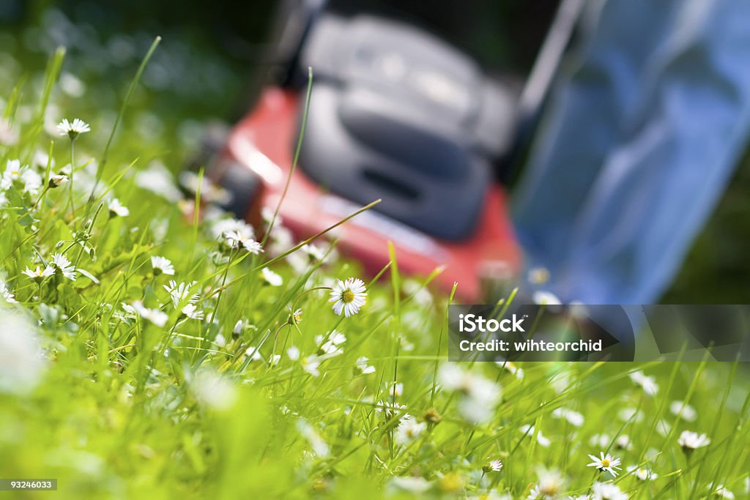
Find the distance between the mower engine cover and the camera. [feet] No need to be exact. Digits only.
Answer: 4
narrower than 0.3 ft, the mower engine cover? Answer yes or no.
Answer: no
